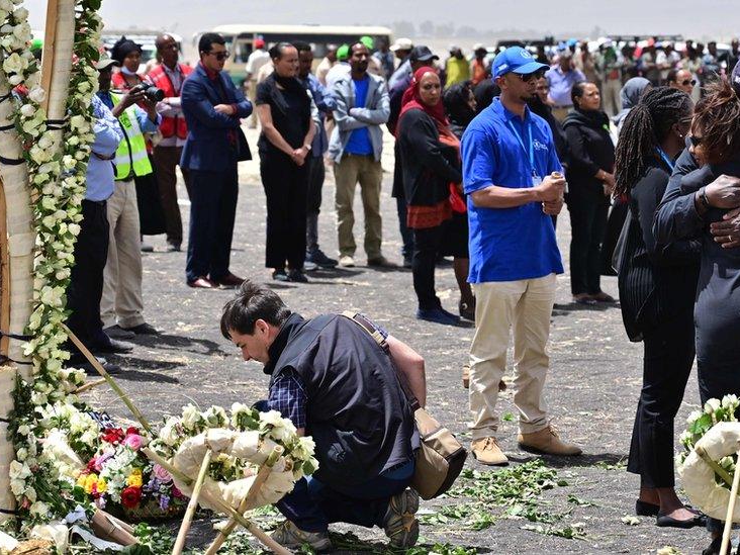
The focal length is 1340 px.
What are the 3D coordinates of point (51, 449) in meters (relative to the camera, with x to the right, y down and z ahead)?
(-1.18, 0.64, 5.01)

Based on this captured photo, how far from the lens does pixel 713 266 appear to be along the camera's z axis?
503 cm

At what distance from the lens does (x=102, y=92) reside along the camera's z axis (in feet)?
30.7

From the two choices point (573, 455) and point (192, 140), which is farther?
point (192, 140)

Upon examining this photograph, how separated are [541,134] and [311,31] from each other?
1744 inches

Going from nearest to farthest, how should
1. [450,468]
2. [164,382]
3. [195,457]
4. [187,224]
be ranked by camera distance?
[195,457] → [450,468] → [164,382] → [187,224]

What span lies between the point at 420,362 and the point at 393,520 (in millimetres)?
694

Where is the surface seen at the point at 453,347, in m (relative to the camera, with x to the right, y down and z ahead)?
(0.63, 0.53, 10.19)

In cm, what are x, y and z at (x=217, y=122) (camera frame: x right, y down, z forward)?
(-130, -132, 1152)

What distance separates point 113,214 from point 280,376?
15.1ft

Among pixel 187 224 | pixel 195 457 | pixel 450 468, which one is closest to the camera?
pixel 195 457

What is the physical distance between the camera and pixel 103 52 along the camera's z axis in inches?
194

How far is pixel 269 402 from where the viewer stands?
525 centimetres

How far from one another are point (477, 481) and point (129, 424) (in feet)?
5.70

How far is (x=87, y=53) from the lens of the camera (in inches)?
187

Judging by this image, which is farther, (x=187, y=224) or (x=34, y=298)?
(x=187, y=224)

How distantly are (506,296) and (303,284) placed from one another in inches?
228

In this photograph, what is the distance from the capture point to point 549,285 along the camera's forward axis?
709 centimetres

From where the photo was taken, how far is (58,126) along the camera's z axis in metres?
4.72

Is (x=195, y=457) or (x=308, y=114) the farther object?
(x=308, y=114)

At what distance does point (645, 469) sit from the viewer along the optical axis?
5976 mm

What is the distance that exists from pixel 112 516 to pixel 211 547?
4.24ft

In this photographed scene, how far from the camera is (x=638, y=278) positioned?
5957 millimetres
